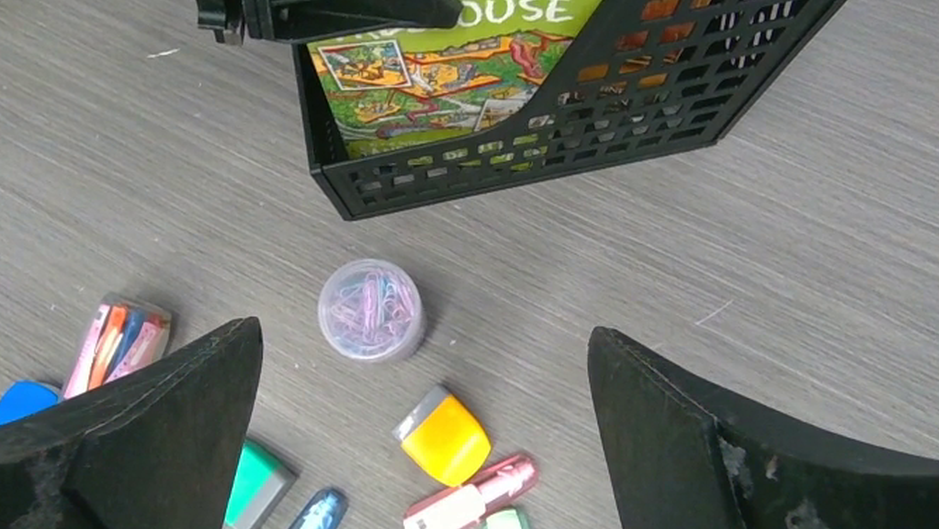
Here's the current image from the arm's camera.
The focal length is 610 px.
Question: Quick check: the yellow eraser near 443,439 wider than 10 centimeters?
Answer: no

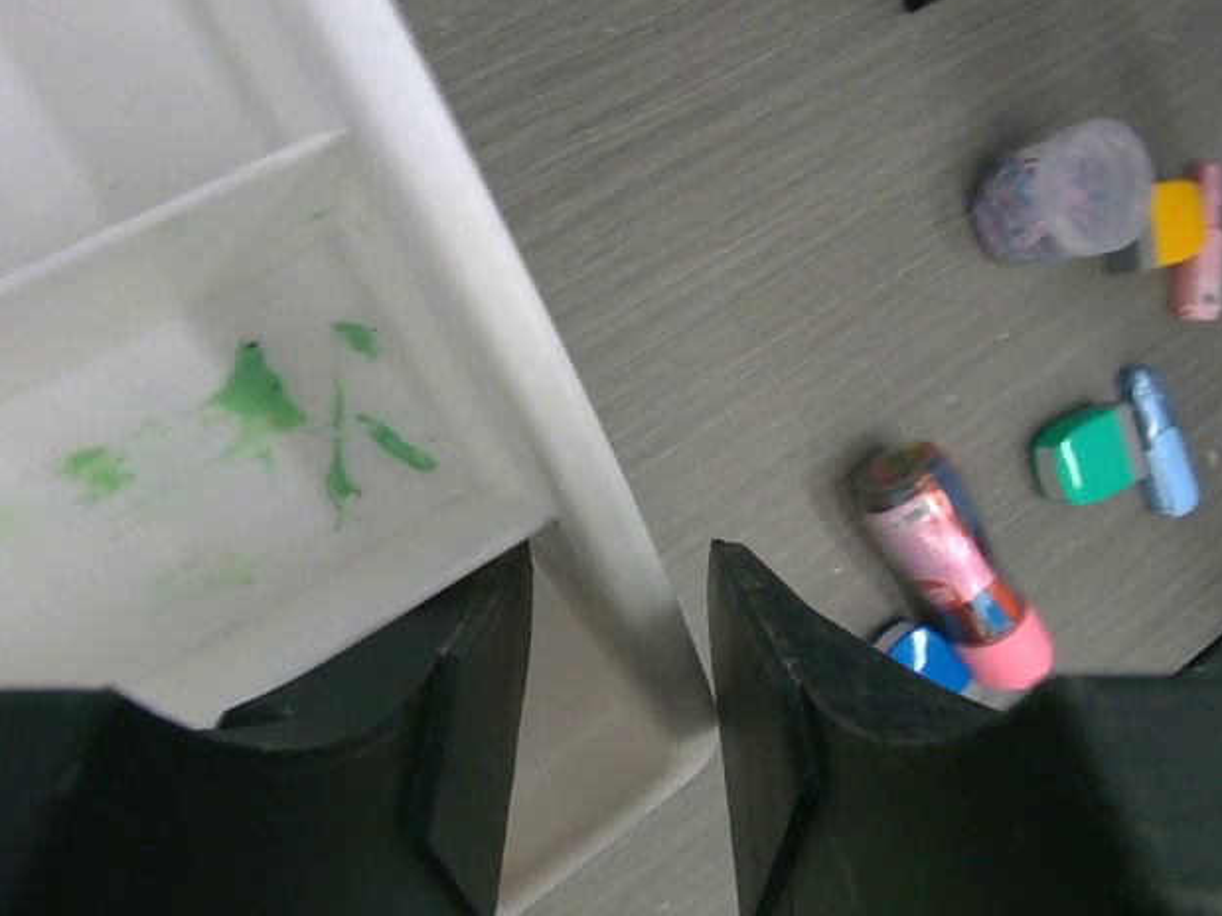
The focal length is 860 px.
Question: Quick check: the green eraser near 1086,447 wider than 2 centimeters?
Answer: yes

